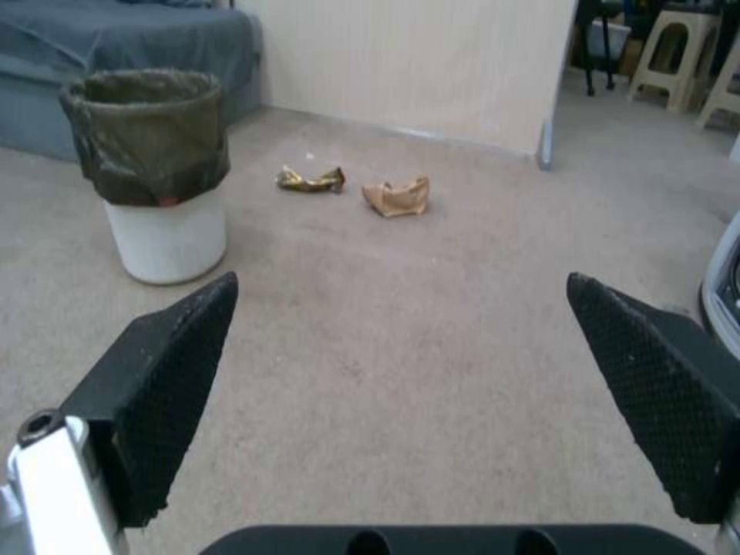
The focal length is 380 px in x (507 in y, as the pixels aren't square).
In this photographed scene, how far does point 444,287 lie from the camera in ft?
2.50

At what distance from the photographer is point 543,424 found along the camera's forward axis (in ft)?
1.71

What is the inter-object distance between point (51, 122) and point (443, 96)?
1311 millimetres

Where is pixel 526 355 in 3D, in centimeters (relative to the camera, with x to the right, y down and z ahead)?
(26.1, 9.2, 62.5)

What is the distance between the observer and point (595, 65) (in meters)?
3.12

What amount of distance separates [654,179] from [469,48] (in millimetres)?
785

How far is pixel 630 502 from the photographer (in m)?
0.45

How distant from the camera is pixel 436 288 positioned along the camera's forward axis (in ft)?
2.49

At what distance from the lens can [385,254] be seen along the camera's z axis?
33.08 inches

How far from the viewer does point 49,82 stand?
991 mm

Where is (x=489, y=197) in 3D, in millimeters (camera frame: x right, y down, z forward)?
(363, -191, 1131)

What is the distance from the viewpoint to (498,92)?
146.8 cm

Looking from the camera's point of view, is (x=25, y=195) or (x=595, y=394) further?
(x=25, y=195)

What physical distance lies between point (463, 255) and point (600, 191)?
28.08 inches

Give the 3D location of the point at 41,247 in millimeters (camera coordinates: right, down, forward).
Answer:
(-661, -53, 749)

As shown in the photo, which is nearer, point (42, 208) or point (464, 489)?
point (464, 489)

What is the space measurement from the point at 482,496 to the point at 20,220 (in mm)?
1011

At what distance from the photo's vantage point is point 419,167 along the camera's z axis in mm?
1273

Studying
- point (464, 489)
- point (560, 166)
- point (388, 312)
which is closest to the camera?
point (464, 489)

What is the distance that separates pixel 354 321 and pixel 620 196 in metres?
1.06

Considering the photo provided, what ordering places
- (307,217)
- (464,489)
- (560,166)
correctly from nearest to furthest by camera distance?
1. (464,489)
2. (307,217)
3. (560,166)

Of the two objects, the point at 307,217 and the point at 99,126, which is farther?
the point at 307,217

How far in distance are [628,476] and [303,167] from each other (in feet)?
3.33
